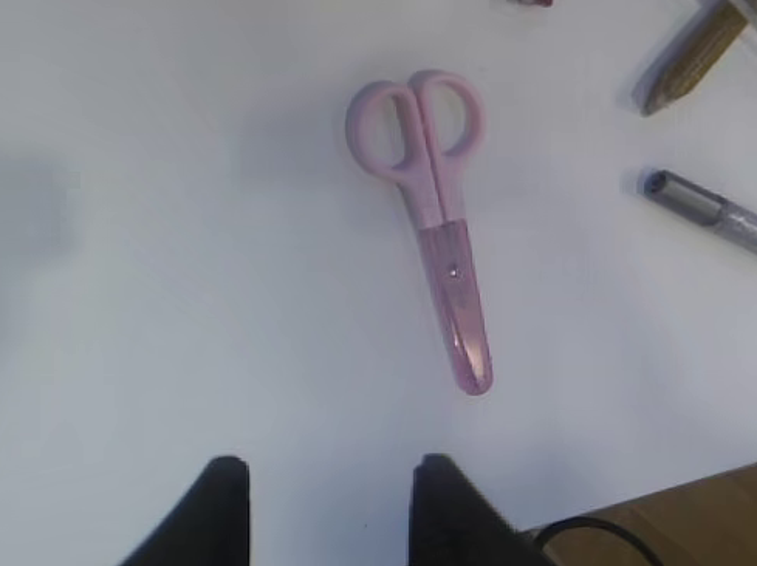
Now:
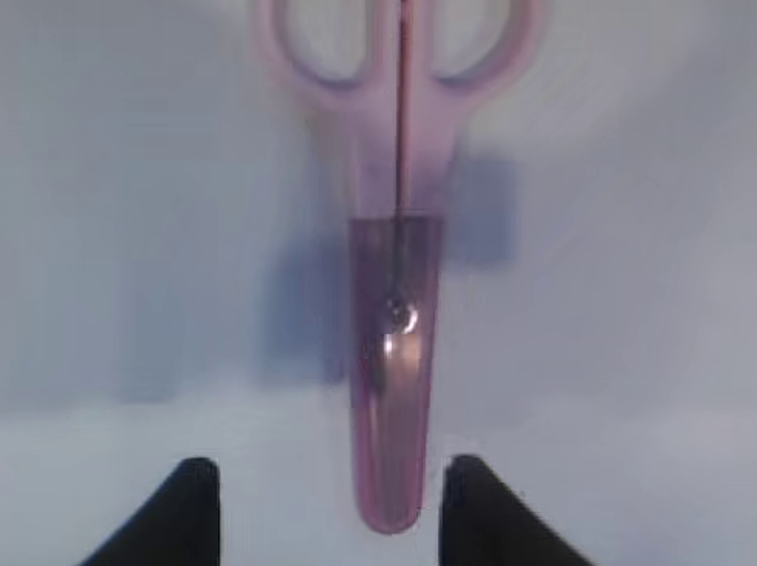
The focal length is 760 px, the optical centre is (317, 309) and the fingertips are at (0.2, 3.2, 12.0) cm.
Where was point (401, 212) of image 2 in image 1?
[446, 220]
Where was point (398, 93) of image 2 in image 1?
[431, 163]
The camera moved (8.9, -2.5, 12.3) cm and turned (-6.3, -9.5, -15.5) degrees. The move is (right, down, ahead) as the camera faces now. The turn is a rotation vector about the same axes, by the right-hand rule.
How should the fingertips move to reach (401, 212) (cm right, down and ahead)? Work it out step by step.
Same point in image 1: (446, 220)
Lens distortion: small
Without the rotation = (446, 220) rotated by (6.3, 9.5, 15.5) degrees = (615, 187)
Shift in x = 615 - 401 = 214 px
Pixels from centre = 615 - 317 = 298 px
Depth = (focal length * move right - pixels from centre * move ahead) / shift = (760 * 8.9 - 298 * 12.3) / 214 = (6764 - 3665.4) / 214 = 3098.6 / 214 = 14.5 cm
Right of the camera = (x - centre x) * depth / focal length = (401 - 317) * 14.5 / 760 = 1.6 cm
Down from the camera = (y - centre y) * depth / focal length = (212 - 309) * 14.5 / 760 = -1.9 cm
From the fingertips = (right, down, depth) - fingertips = (1.6, -1.9, 14.5) - (0.2, 3.2, 12.0) = (1.4, -5.1, 2.5) cm
Between the fingers? no
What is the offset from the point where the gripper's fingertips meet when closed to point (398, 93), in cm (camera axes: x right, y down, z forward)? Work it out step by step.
Same point in image 1: (431, 163)
Lens distortion: small
Without the rotation = (431, 163) rotated by (6.3, 9.5, 15.5) degrees = (618, 123)
Shift in x = 618 - 398 = 220 px
Pixels from centre = 618 - 317 = 301 px
Depth = (focal length * move right - pixels from centre * move ahead) / shift = (760 * 8.9 - 301 * 12.3) / 220 = (6764 - 3702.3) / 220 = 3061.7 / 220 = 13.9 cm
Right of the camera = (x - centre x) * depth / focal length = (398 - 317) * 13.9 / 760 = 1.5 cm
Down from the camera = (y - centre y) * depth / focal length = (93 - 309) * 13.9 / 760 = -4.0 cm
From the fingertips = (right, down, depth) - fingertips = (1.5, -4.0, 13.9) - (0.2, 3.2, 12.0) = (1.3, -7.2, 1.9) cm
Between the fingers? no
